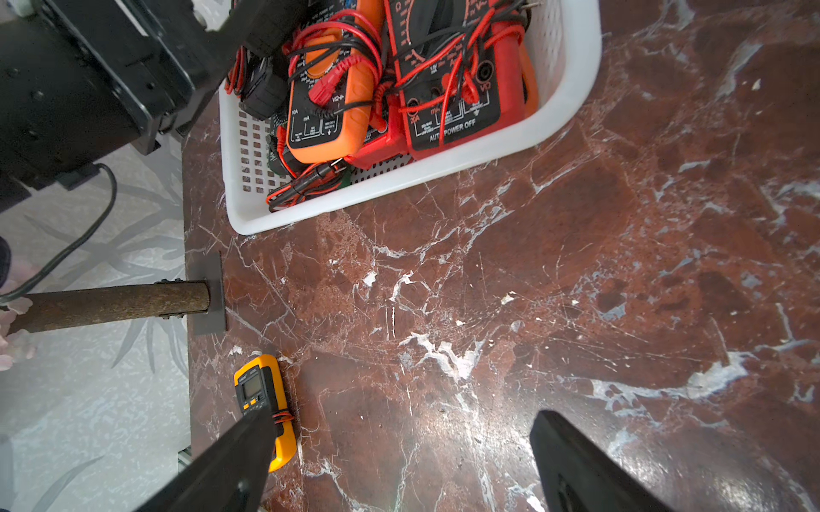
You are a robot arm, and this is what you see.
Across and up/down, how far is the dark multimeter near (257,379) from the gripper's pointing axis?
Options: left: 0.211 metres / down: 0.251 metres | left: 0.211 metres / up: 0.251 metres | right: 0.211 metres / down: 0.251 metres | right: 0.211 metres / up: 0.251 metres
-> left: 0.211 metres / down: 0.251 metres
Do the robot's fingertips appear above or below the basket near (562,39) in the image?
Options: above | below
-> below
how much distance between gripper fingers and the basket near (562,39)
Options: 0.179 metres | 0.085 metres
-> 0.179 metres
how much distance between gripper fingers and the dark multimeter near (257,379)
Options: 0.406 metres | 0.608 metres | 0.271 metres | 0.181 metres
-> 0.406 metres
